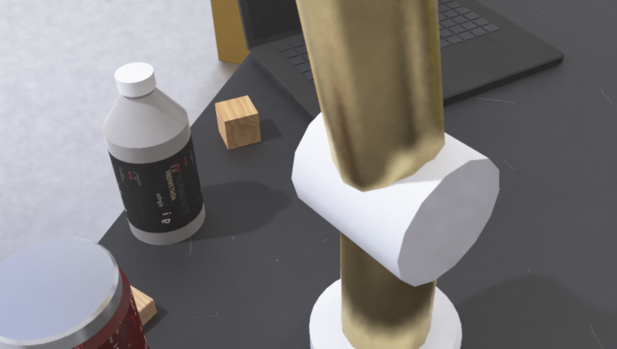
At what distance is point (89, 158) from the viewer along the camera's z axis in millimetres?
1763

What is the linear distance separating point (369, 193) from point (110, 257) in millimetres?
163

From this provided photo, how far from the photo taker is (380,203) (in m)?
0.363

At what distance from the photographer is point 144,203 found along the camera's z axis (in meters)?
0.576

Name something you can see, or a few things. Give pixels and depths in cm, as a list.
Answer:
- bottle (153,159): 54.7 cm
- block (238,122): 69.5 cm

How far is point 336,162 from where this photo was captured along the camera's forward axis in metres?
0.376

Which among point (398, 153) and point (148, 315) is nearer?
point (398, 153)

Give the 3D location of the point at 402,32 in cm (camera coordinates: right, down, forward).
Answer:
(4.0, -6.1, 29.3)

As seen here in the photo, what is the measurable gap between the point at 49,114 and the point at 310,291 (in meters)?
1.570

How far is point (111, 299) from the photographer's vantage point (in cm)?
39.0

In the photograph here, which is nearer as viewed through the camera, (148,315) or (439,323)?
(439,323)

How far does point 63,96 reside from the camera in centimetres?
199.4

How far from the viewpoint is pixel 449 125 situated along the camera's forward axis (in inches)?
28.74

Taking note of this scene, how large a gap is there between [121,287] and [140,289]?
166mm

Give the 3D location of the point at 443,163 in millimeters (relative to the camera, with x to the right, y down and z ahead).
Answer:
(71, -6, 357)

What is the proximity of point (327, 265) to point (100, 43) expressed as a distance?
1854mm

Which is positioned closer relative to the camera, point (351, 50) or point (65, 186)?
point (351, 50)

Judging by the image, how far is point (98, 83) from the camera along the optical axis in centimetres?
204.3
